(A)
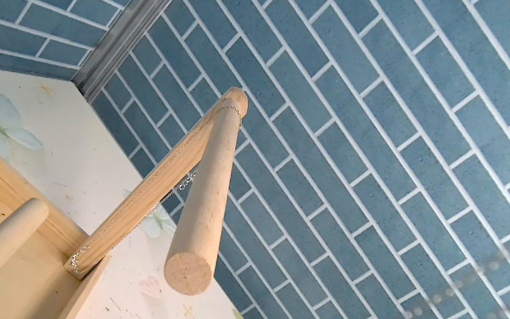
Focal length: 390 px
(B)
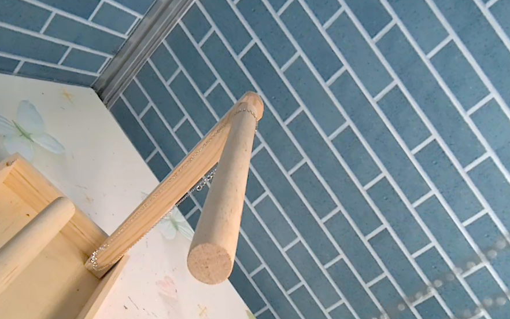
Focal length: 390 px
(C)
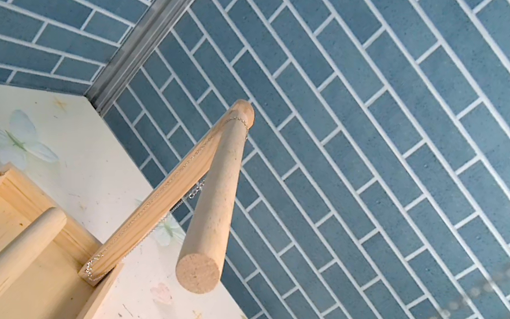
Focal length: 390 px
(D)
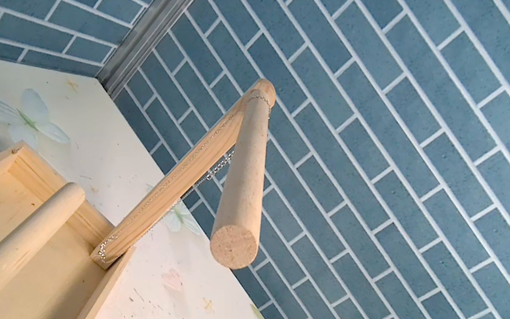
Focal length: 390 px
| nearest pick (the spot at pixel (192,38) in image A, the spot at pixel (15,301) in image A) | The spot at pixel (15,301) in image A |
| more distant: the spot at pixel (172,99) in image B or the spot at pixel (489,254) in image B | The spot at pixel (172,99) in image B |
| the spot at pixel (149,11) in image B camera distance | 69.0 centimeters |
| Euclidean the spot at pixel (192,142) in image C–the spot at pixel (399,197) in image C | 36.0 centimeters |
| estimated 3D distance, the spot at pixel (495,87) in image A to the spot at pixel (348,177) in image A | 22.1 centimeters |
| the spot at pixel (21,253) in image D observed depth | 17.6 centimeters |
